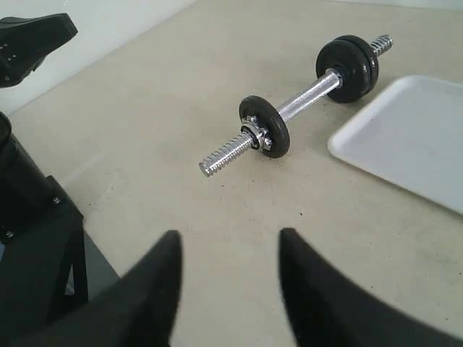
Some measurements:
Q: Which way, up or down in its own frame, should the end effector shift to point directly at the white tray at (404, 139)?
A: Down.
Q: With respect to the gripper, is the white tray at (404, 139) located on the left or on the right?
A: Right.
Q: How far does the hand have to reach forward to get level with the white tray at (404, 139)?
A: 328 millimetres.
